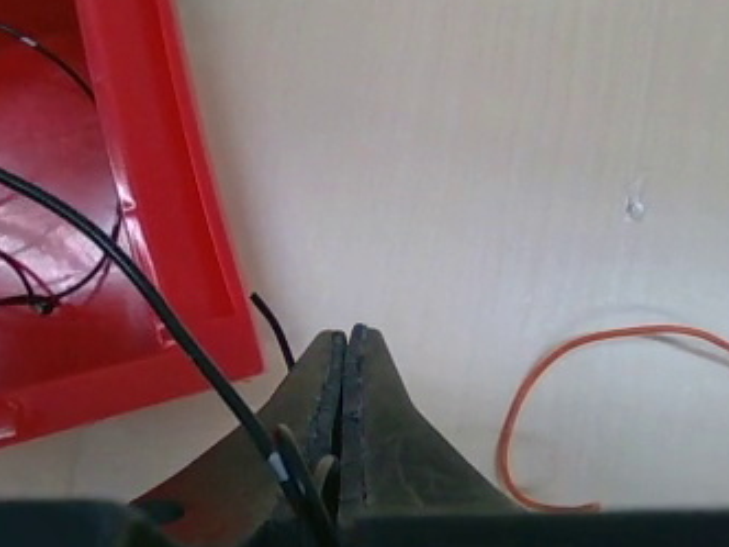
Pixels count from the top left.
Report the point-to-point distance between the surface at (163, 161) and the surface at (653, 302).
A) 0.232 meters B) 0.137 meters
B)
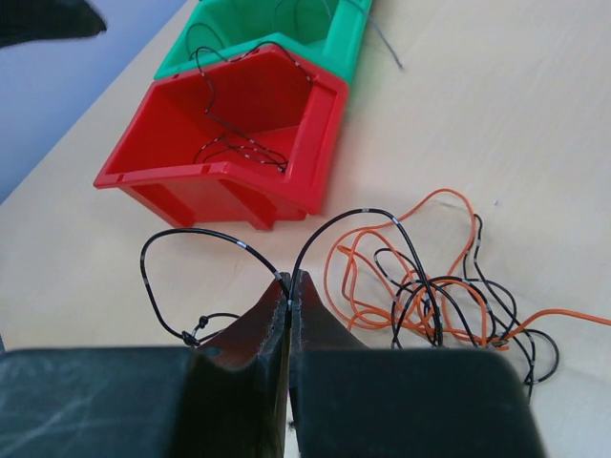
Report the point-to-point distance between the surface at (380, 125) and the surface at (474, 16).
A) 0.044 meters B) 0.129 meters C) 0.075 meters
B)
